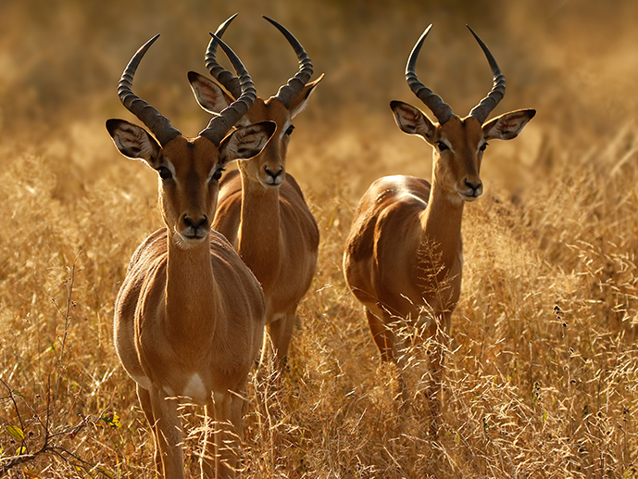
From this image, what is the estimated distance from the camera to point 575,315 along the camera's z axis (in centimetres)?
1373

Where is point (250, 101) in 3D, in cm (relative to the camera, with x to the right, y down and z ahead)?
(-37, -75, 1103)

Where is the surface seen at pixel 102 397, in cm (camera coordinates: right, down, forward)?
(-132, 96, 1232)

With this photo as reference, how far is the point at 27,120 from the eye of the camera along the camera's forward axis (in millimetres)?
32645

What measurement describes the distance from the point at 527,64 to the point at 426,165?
6.85m

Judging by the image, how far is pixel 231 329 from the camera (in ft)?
33.8

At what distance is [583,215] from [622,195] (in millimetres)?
3332

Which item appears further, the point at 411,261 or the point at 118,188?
the point at 118,188

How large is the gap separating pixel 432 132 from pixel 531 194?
6577 millimetres

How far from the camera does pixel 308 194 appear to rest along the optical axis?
62.2 ft

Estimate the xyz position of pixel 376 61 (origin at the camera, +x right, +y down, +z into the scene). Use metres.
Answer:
(1.17, -3.64, 41.48)

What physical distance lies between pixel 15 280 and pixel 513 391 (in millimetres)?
5814

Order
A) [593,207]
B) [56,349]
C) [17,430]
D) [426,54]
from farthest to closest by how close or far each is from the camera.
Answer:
[426,54] → [593,207] → [56,349] → [17,430]

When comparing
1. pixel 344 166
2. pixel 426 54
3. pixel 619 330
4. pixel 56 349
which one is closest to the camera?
pixel 56 349

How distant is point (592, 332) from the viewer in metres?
12.4

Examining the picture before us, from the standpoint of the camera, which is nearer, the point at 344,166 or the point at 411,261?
the point at 411,261

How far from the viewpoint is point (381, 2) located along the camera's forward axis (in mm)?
46828

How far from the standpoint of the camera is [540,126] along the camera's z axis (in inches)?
1176

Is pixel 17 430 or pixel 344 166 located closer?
pixel 17 430

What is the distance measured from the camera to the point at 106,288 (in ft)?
48.5

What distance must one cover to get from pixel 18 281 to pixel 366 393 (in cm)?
390

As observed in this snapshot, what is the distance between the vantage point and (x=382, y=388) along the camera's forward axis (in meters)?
12.0

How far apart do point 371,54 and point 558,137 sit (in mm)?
14285
